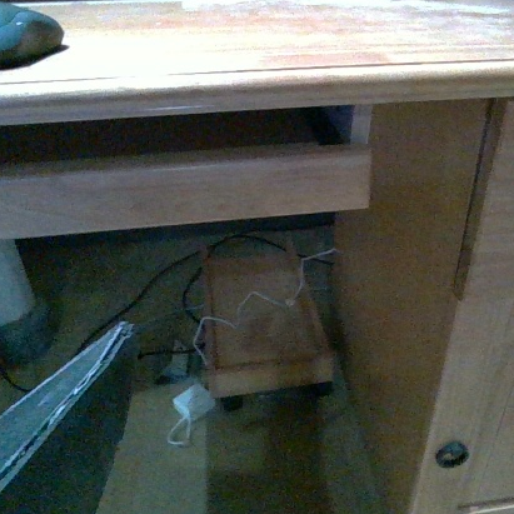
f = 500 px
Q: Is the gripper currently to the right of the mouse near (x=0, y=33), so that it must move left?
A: Yes
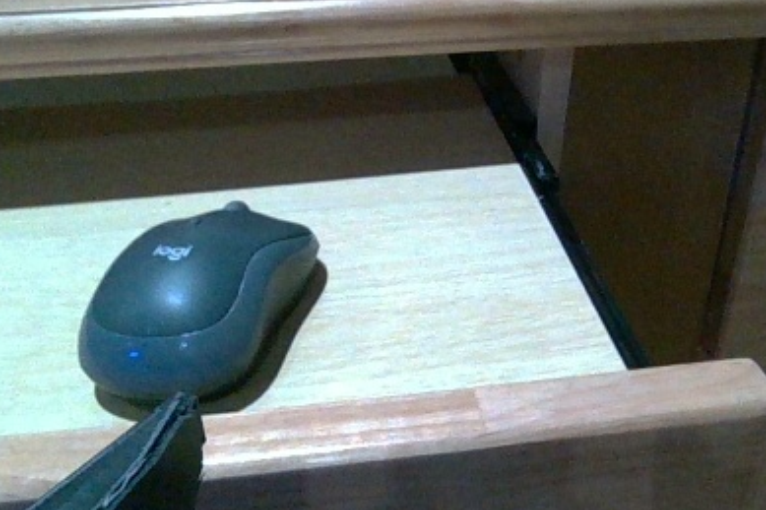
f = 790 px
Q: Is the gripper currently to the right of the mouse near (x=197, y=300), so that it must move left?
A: Yes
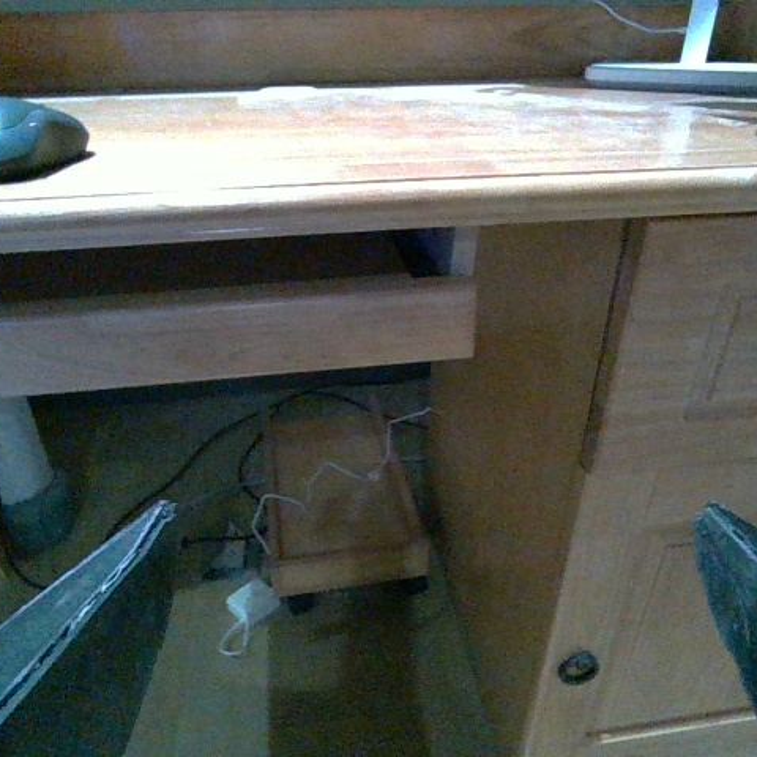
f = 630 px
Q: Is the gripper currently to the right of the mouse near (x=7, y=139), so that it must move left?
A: Yes
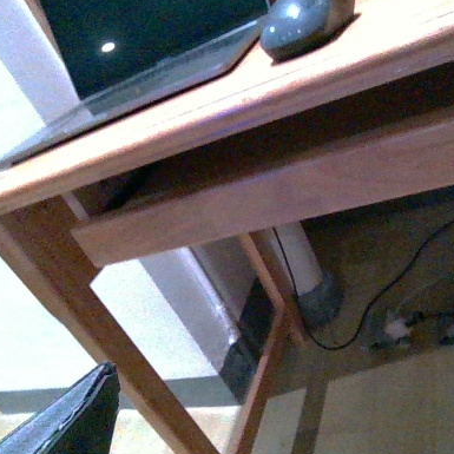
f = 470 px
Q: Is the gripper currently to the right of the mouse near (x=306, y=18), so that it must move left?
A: No
